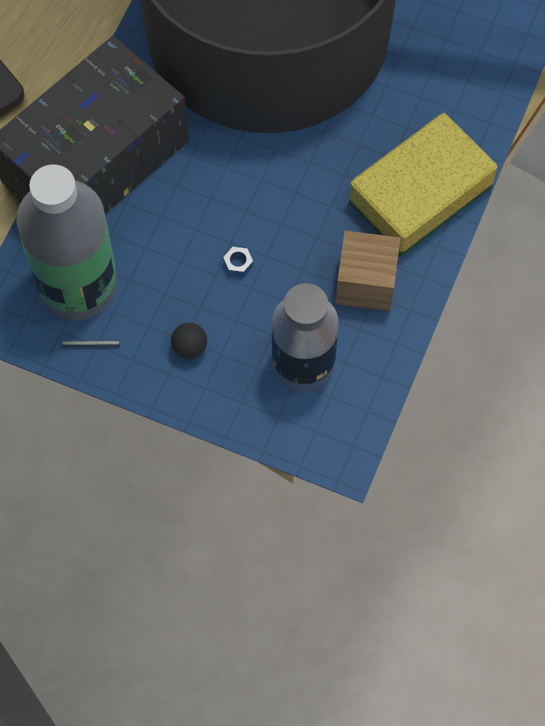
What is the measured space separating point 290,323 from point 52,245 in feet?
0.557

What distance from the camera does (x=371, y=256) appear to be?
3.993ft

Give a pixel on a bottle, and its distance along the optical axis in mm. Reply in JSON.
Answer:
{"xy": [67, 244], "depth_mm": 1138}

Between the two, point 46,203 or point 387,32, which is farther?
point 387,32

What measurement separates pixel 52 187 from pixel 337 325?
0.216 metres

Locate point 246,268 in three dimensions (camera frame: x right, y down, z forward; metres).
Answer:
(-0.019, -0.070, 1.247)

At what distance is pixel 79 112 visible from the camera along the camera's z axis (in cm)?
123.3

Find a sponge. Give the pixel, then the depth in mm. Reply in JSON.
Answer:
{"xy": [422, 183], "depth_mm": 1248}

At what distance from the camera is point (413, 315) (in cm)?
124.4

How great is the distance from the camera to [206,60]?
1222 mm

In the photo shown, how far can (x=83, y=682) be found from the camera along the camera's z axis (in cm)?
197.5

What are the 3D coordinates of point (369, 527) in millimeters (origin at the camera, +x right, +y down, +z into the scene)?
(118, 200, 2048)

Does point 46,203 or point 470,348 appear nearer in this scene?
point 46,203

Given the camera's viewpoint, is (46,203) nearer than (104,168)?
Yes

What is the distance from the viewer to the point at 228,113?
128.3 centimetres

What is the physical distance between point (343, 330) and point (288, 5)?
0.931 ft

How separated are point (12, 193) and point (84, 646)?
847 mm

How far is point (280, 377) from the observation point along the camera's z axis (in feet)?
3.986

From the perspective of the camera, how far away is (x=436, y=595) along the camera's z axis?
2015mm
